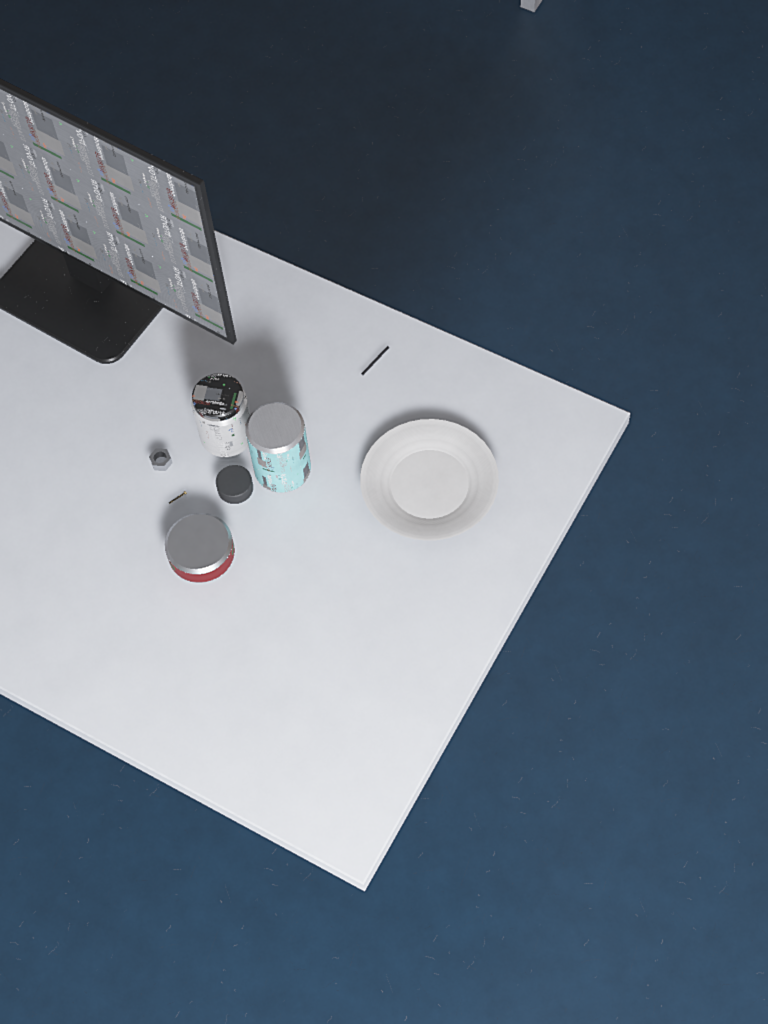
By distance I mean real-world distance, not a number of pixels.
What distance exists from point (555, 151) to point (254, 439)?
1741mm

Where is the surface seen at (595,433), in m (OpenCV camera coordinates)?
(0.275, -0.102, 2.214)

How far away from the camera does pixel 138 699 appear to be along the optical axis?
2065 millimetres

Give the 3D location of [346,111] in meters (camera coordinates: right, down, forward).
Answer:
(-0.081, -0.868, 3.689)

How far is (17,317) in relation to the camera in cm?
232.7

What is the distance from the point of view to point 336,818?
1.99 m

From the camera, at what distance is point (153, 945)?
9.396ft

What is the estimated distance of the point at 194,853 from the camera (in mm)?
2935

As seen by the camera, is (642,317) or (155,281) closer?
(155,281)

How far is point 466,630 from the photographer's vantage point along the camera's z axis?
2091 mm

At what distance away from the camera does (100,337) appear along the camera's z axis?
2301 millimetres

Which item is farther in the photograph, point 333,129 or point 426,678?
point 333,129

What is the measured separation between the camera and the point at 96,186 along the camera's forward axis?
2063mm

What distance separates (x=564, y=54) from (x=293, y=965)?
2.05 meters

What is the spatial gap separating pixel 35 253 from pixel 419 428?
0.61 m

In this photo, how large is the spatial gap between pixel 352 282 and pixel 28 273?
1.21 m

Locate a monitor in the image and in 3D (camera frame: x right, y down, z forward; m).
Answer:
(102, 233), at (-0.357, -0.353, 2.159)

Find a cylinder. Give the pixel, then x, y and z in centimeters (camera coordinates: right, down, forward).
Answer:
(234, 484), at (-19.1, -3.5, 217.4)

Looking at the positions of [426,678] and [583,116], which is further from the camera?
[583,116]
